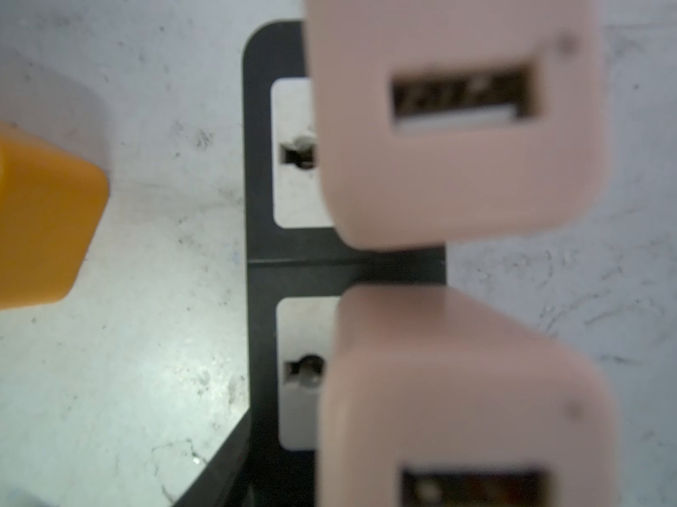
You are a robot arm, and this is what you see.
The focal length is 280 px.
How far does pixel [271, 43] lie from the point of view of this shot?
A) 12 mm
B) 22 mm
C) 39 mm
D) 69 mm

D) 69 mm

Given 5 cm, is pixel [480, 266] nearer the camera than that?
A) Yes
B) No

B) No

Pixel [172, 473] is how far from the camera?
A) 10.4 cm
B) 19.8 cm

A) 10.4 cm

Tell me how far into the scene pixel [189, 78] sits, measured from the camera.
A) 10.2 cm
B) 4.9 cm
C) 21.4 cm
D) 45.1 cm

A) 10.2 cm

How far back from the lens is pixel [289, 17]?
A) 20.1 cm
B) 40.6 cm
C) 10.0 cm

C) 10.0 cm

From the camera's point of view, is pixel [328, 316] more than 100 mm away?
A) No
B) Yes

A) No

